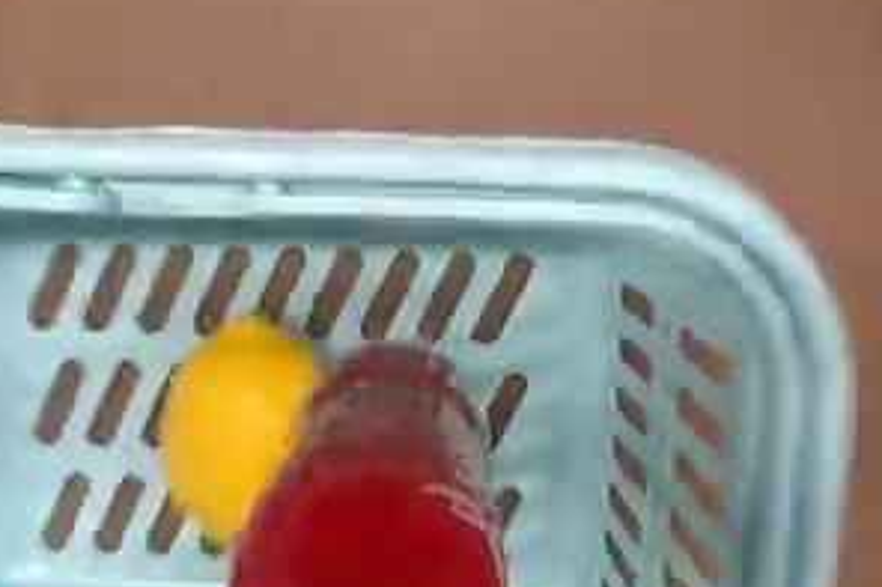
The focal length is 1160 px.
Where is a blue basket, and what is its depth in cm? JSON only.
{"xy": [138, 165], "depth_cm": 26.3}
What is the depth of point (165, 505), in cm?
47.0
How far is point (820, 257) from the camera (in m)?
0.44
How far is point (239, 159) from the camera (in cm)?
26.0
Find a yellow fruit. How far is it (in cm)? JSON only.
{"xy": [236, 421], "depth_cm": 40.1}
